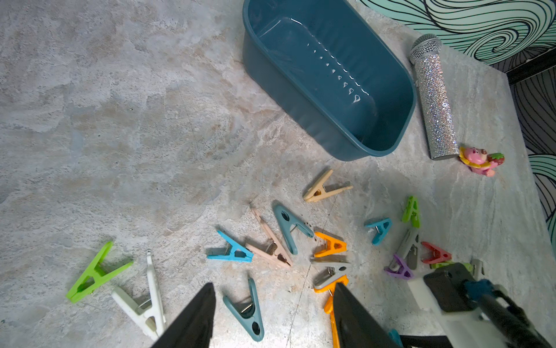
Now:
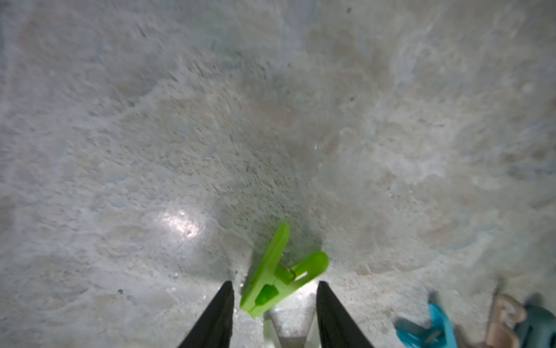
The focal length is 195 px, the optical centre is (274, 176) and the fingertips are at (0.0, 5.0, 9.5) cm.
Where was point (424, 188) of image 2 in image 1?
[176, 180]
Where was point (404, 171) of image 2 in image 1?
[161, 178]
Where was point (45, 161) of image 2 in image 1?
out of view
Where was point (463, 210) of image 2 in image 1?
[203, 181]
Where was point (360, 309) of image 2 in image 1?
[179, 255]
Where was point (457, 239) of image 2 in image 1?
[210, 195]
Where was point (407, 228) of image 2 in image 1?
[179, 201]
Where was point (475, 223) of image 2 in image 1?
[214, 184]
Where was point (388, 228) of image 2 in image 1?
[168, 206]
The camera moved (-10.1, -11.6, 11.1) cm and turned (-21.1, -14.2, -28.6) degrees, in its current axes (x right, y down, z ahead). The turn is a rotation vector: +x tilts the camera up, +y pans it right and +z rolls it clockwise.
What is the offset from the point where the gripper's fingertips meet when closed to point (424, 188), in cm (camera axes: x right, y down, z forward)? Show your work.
In image 1: (176, 180)
Lens distortion: small
Corrected for the turn = (176, 180) rotated by (21.1, 14.2, 28.6) degrees = (251, 73)
Parallax in x = 251 - 424 = -173 px
Pixels from centre = 251 - 274 = -23 px
Depth = (focal length × move right - pixels from centre × move ahead) / parallax = (195 × (-10.1) - (-23) × 11.1) / (-173) = (-1969.5 - (-255.3)) / (-173) = -1714.2 / (-173) = 9.9 cm
Right of the camera = (x - centre x) × depth / focal length = (424 - 274) × 9.9 / 195 = 7.6 cm
Down from the camera = (y - centre y) × depth / focal length = (188 - 176) × 9.9 / 195 = 0.6 cm
From the fingertips = (right, down, depth) - fingertips = (7.6, 0.6, 9.9) - (0.0, 5.0, 9.5) = (7.6, -4.4, 0.4) cm
Between the fingers? no
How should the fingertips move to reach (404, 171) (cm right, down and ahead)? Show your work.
In image 1: (161, 178)
Lens distortion: small
Corrected for the turn = (161, 178) rotated by (21.1, 14.2, 28.6) degrees = (239, 64)
Parallax in x = 239 - 404 = -165 px
Pixels from centre = 239 - 274 = -35 px
Depth = (focal length × move right - pixels from centre × move ahead) / parallax = (195 × (-10.1) - (-35) × 11.1) / (-165) = (-1969.5 - (-388.5)) / (-165) = -1581 / (-165) = 9.6 cm
Right of the camera = (x - centre x) × depth / focal length = (404 - 274) × 9.6 / 195 = 6.4 cm
Down from the camera = (y - centre y) × depth / focal length = (171 - 176) × 9.6 / 195 = -0.2 cm
From the fingertips = (right, down, depth) - fingertips = (6.4, -0.2, 9.6) - (0.0, 5.0, 9.5) = (6.4, -5.2, 0.1) cm
Between the fingers? no
